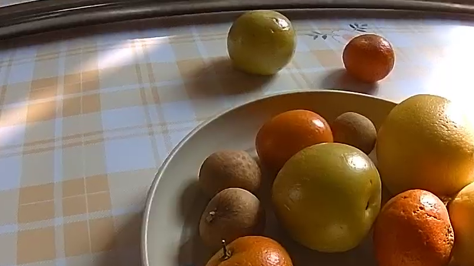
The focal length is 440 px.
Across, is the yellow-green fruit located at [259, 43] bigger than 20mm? yes
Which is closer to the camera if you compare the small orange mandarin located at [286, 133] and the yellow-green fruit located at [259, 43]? the small orange mandarin
